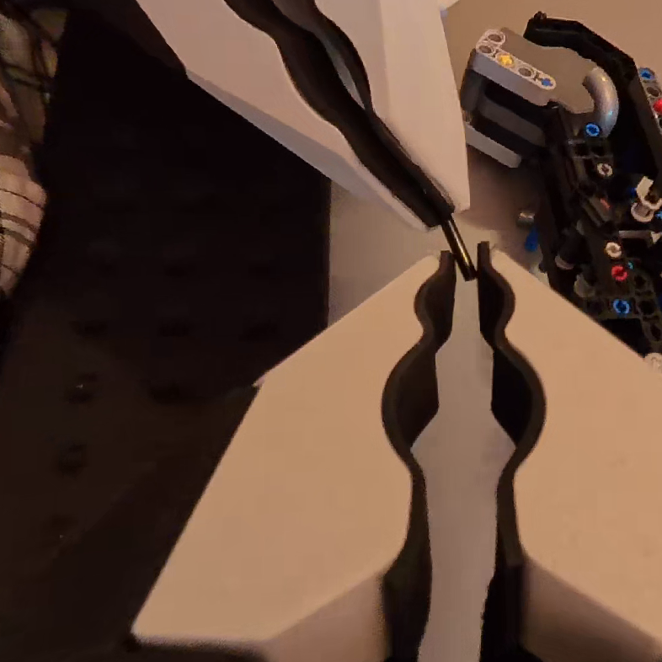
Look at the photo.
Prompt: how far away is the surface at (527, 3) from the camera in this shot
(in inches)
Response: 11.8

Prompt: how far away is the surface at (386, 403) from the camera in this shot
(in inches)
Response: 3.6

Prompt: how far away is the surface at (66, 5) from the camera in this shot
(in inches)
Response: 12.3

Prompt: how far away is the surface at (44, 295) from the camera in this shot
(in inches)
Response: 9.4

